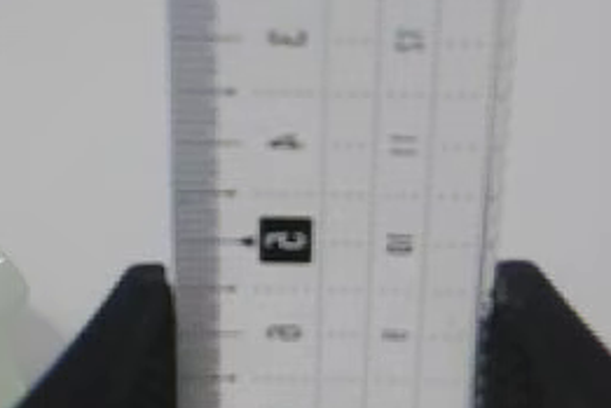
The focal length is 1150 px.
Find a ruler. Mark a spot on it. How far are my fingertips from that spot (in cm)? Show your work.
Where the fingertips would meet: at (324, 295), depth ≈ 12.1 cm
Ruler: at (342, 125), depth ≈ 10.4 cm
Ahead = object depth − fingertip depth = 10.4 − 12.1 = -1.7 cm
Right of the fingertips ≈ 0.2 cm
Down from the fingertips ≈ -1.9 cm
Straight-line distance = √(ahead² + right² + down²) = √((-1.7)² + 0.2² + (-1.9)²) = 2.6 cm
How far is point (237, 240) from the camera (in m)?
0.11
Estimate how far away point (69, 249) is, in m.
0.44
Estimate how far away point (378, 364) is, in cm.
11.3
